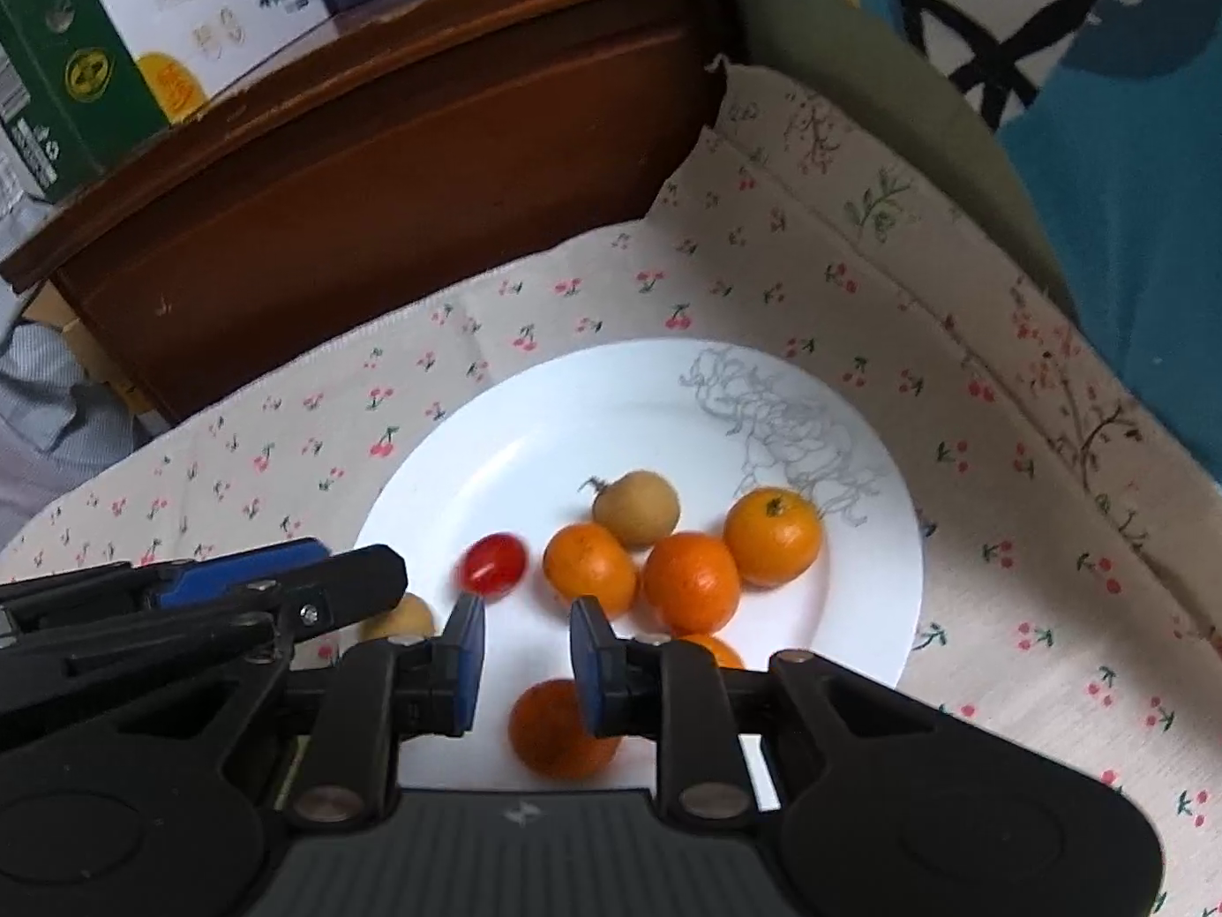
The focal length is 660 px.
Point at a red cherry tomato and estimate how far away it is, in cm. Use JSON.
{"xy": [497, 561], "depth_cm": 22.3}
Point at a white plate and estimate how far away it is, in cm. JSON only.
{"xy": [728, 422], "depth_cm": 24.3}
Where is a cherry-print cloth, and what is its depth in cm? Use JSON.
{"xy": [1075, 605], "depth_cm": 14.7}
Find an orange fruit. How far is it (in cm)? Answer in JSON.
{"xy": [772, 525], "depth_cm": 18.5}
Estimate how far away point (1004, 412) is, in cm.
17.5
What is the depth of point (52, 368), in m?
0.524
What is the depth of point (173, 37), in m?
0.283
